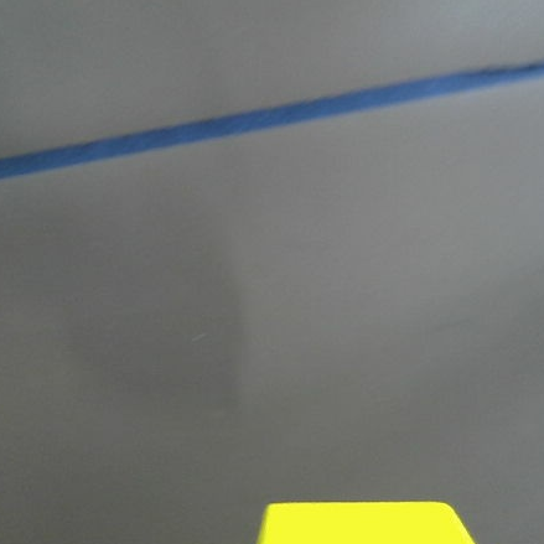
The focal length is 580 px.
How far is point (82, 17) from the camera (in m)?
0.27
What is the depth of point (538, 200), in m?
0.27
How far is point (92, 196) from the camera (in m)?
0.27
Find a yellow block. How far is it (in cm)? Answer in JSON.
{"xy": [300, 532], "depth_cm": 13.0}
